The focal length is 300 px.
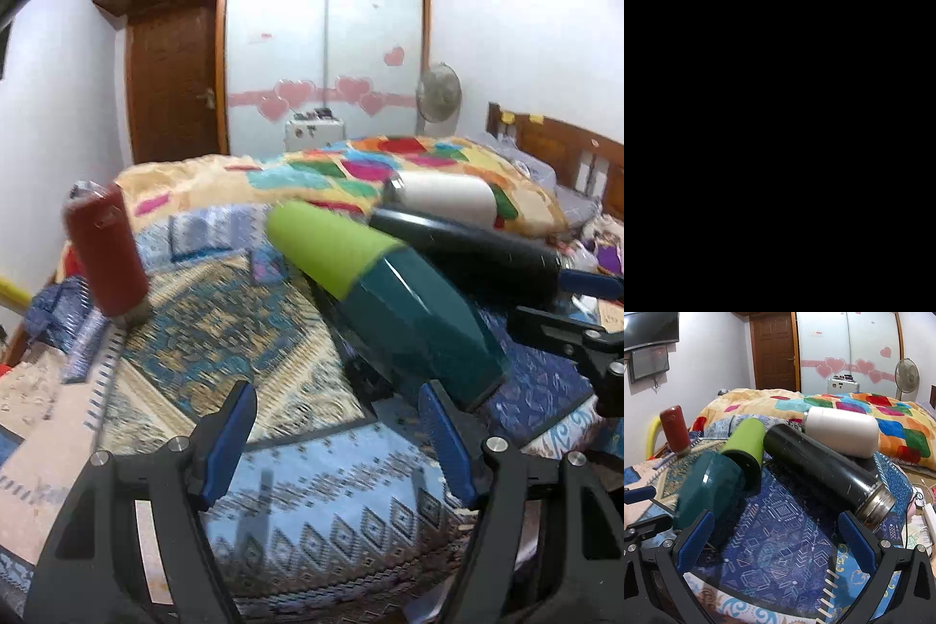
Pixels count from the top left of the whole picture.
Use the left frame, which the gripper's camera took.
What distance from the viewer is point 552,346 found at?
10.2 centimetres

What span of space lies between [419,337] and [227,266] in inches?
9.56

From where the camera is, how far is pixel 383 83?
165.2cm

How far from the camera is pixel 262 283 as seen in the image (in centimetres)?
28.3

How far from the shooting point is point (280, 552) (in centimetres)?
10.1

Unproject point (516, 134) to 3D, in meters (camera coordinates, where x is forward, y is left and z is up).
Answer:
(1.076, -1.061, 0.956)

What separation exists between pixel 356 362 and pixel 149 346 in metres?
0.168

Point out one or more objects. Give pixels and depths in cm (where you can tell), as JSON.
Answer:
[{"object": "wooden headboard", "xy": [593, 158]}, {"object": "dark teal cup", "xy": [415, 322], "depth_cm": 13.4}, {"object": "lime green cup", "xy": [329, 250], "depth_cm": 22.0}]

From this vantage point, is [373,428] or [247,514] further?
[373,428]

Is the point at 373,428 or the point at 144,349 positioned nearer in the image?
the point at 373,428

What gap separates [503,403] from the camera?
15.1cm

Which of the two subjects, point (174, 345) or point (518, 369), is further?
point (174, 345)

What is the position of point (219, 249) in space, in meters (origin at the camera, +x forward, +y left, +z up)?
(0.480, 0.160, 0.105)

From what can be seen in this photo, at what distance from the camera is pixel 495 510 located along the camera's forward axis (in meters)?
0.044

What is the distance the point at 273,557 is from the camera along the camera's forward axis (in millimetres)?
99

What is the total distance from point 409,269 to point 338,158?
0.751 m

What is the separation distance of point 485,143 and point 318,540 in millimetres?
1506

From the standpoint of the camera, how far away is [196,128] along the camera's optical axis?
2.068m
